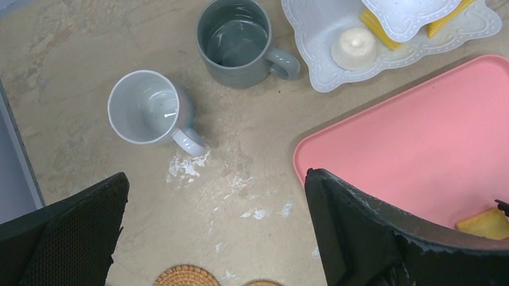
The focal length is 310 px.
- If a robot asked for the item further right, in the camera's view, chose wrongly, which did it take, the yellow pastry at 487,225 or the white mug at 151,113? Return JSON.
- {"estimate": "the white mug"}
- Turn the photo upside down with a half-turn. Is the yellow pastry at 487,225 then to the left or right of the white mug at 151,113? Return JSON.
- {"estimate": "left"}
